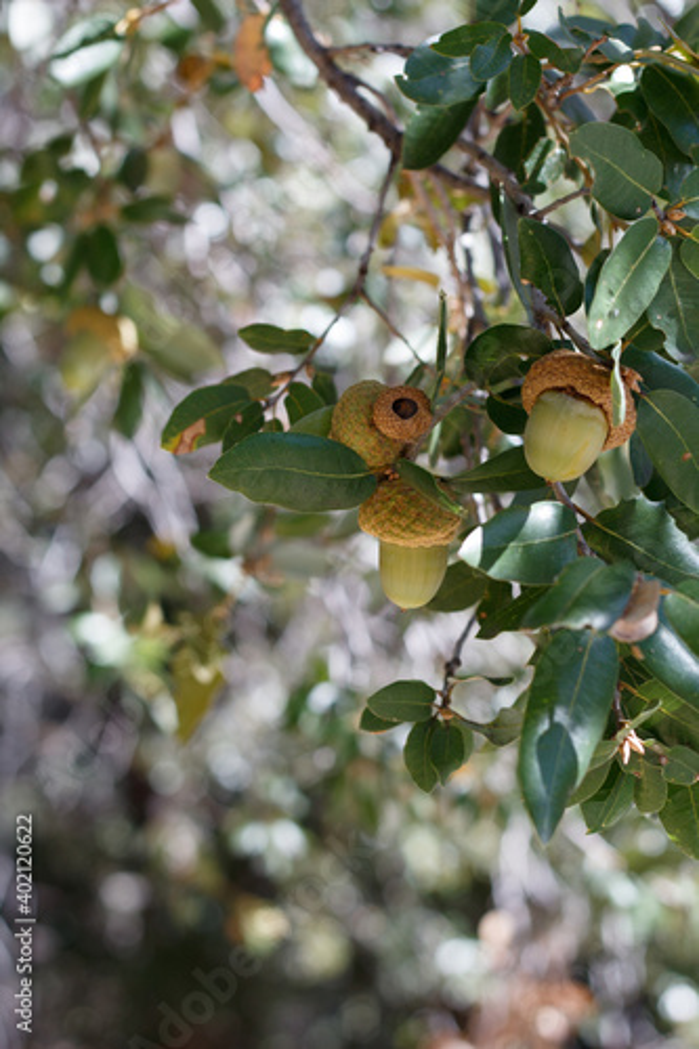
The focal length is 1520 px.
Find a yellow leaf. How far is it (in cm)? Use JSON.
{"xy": [194, 689], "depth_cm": 51.9}
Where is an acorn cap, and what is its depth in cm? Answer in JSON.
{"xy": [582, 387], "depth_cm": 27.7}
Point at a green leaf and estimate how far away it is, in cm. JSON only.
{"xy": [565, 720], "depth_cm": 24.5}
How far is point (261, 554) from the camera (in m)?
0.499
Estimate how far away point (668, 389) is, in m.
0.281
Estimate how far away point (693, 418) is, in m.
0.277
